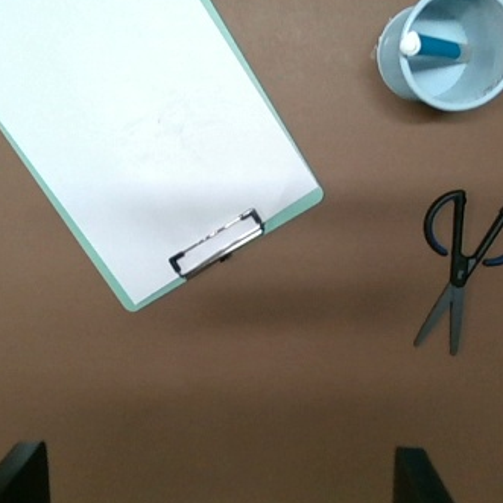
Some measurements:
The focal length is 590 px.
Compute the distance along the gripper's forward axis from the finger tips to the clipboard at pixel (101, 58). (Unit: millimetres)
381 millimetres along the approach axis.
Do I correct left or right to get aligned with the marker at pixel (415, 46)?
right
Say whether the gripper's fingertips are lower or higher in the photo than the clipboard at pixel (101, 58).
In the photo, the gripper's fingertips appear lower than the clipboard at pixel (101, 58).
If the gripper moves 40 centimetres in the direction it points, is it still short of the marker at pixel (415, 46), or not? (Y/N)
N
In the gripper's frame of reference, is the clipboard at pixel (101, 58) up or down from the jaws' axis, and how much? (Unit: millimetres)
Go 185 millimetres up.
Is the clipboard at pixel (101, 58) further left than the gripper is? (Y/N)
Y
